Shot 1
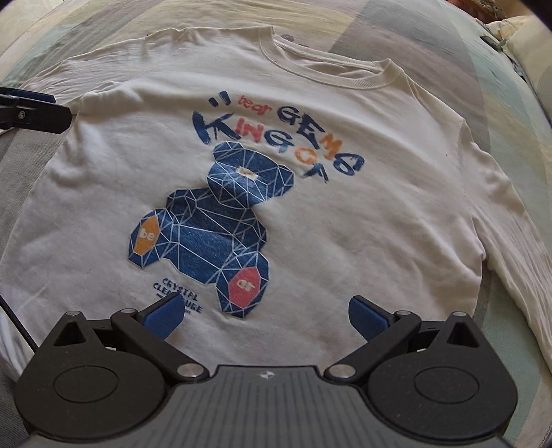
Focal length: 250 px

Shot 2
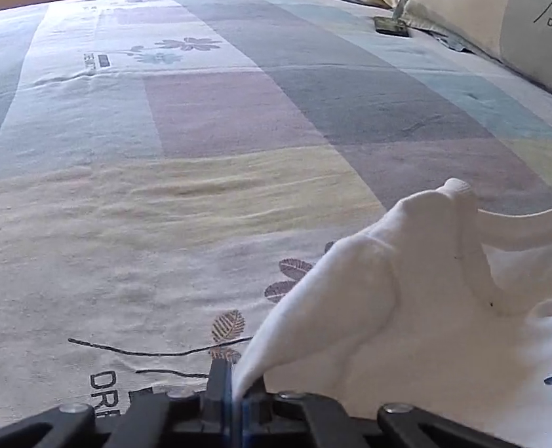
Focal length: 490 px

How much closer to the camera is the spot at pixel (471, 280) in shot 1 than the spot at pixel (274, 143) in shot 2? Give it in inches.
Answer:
13.2 in.
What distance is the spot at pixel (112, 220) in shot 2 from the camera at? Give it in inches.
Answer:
~14.3 in.
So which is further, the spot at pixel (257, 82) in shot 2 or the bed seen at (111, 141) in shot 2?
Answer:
The spot at pixel (257, 82) in shot 2.
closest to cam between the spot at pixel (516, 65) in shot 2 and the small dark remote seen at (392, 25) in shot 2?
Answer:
The spot at pixel (516, 65) in shot 2.
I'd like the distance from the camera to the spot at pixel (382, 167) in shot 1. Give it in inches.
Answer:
~7.5 in.
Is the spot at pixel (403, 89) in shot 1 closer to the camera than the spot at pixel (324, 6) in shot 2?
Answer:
Yes.
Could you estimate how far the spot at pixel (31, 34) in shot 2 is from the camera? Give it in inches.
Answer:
~32.1 in.
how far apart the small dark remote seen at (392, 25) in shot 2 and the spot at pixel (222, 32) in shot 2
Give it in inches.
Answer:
~17.6 in.
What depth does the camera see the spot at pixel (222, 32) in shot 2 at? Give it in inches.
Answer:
~33.9 in.
